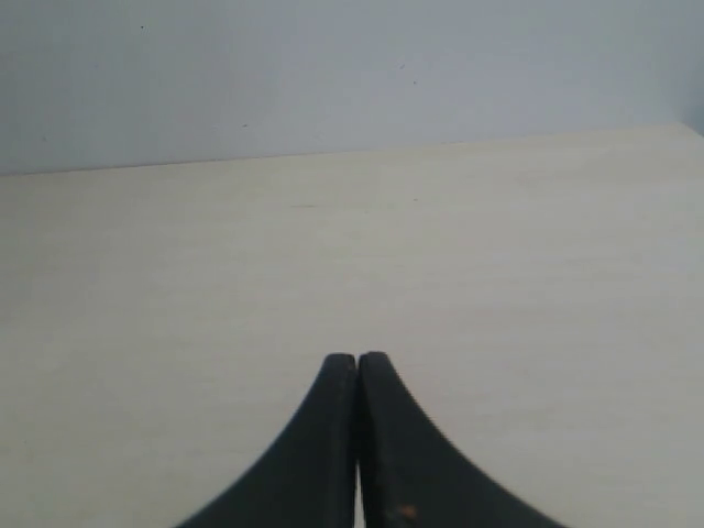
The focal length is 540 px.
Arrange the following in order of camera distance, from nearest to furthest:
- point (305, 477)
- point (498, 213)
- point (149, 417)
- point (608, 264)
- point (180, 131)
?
point (305, 477) → point (149, 417) → point (608, 264) → point (498, 213) → point (180, 131)

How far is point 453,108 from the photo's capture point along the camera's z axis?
66.9 centimetres

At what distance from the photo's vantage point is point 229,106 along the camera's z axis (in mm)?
661

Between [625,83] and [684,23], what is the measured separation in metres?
0.08

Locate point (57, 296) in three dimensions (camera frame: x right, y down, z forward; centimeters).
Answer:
(-24.9, 4.6, 46.6)

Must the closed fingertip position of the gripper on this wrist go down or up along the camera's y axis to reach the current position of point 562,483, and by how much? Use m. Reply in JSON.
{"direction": "down", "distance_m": 0.095}

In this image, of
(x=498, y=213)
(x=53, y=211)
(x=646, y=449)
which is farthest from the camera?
(x=53, y=211)

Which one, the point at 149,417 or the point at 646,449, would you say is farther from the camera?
the point at 149,417

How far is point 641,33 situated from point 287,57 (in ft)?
1.33

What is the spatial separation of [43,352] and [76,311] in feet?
0.15

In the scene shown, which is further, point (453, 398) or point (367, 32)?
point (367, 32)

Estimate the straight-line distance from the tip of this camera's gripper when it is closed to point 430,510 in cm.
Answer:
5.8

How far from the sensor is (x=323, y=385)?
0.10 meters

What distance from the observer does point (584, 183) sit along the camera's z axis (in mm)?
574

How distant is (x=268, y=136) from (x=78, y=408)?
1.351 ft

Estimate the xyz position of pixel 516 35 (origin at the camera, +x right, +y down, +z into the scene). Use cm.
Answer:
(19.0, -23.7, 62.5)

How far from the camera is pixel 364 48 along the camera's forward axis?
24.76 inches

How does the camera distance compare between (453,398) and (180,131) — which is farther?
(180,131)

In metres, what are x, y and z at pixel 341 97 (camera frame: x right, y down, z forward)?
(-0.011, -0.176, 0.658)

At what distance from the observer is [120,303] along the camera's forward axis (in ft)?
1.48

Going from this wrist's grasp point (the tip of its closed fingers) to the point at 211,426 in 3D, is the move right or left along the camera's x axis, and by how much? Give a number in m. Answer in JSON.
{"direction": "left", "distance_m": 0.088}

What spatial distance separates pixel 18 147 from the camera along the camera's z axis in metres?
0.69

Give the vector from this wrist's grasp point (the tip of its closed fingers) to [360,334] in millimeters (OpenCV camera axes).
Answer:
(6, 34, 279)

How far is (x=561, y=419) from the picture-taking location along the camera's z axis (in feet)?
1.07

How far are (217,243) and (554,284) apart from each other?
306 mm

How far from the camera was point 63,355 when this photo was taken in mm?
403

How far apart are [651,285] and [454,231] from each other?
0.17m
